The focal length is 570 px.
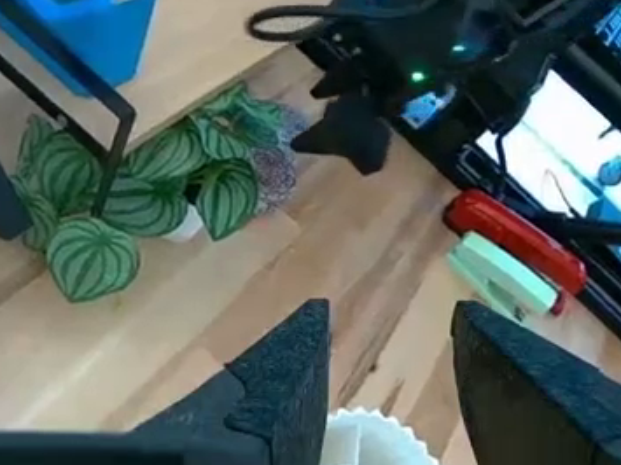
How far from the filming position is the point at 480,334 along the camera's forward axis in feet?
0.280

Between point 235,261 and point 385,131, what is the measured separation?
17.1 centimetres

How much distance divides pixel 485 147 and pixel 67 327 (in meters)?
0.554

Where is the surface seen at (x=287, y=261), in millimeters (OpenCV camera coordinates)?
(-21, 27, 526)

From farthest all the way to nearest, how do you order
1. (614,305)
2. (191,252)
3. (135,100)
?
(614,305) > (191,252) > (135,100)

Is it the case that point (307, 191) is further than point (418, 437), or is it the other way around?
point (307, 191)

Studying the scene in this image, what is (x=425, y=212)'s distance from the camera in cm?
65.5

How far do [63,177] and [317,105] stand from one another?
36.4cm

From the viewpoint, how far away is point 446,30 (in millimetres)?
372

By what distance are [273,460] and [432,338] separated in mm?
520

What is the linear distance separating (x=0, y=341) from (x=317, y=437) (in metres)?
0.359

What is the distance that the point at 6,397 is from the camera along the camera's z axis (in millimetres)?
366

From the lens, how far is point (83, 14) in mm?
287

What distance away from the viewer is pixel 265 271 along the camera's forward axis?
508 millimetres

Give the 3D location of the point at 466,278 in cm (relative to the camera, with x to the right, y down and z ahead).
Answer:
(17.3, 5.2, 62.5)

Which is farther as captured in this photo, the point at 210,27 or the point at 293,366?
the point at 210,27

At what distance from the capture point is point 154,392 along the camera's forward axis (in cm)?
41.0

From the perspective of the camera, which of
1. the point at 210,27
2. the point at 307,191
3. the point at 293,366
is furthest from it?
the point at 307,191

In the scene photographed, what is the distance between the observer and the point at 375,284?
0.561 m

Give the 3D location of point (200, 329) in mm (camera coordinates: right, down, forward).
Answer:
(-87, 77, 451)

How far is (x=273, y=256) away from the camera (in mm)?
523

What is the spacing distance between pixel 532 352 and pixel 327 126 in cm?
38.7
